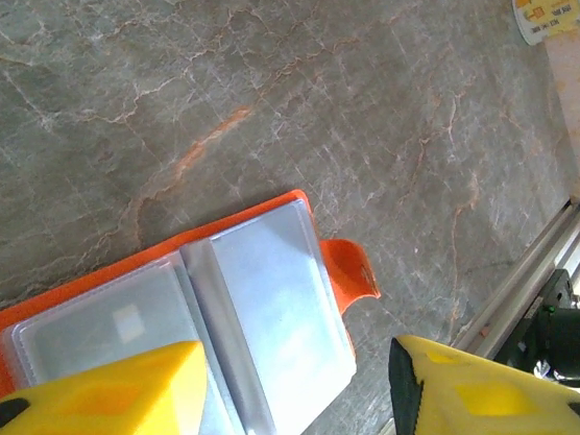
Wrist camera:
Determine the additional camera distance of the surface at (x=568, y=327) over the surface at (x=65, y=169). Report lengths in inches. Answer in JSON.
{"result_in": 8.5}

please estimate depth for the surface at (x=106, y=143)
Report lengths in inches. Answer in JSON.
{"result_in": 6.0}

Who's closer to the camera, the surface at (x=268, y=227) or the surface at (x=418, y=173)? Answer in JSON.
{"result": "surface at (x=268, y=227)"}

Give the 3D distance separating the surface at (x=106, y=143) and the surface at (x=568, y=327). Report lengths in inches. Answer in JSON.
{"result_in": 15.5}

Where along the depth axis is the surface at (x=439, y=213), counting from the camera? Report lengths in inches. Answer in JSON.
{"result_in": 12.0}

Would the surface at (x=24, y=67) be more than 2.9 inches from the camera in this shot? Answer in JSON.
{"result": true}

